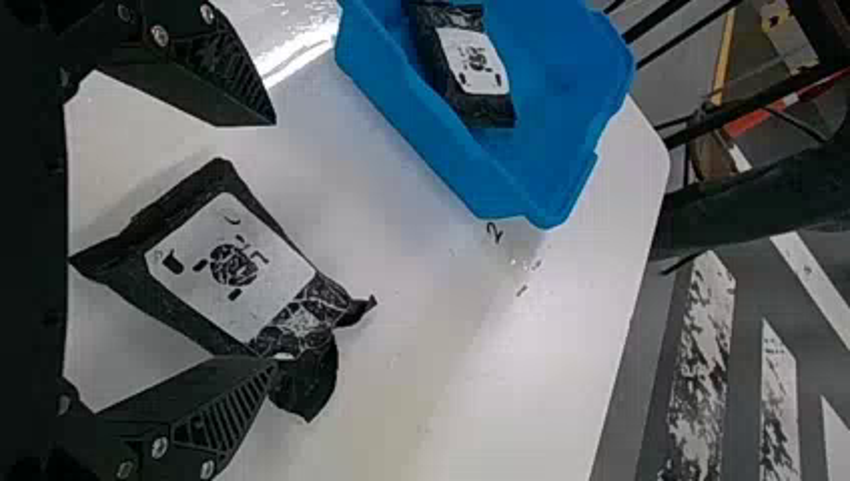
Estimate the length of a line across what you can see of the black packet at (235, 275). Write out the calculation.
Actual span ≈ 7.4 cm
Edges: (193, 339), (273, 219)
Apparent span = √((273 − 193)² + (339 − 219)²) = 144 px
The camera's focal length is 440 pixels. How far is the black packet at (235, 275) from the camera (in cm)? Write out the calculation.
Depth = focal length × actual span ÷ apparent span = 440 × 7.4 ÷ 144 = 22.6 cm
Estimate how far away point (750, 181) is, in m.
1.273
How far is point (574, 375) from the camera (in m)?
0.394
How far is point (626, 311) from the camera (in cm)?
47.3
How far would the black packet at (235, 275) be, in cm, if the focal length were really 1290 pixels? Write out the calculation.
Depth = focal length × actual span ÷ apparent span = 1290 × 7.4 ÷ 144 = 66.3 cm
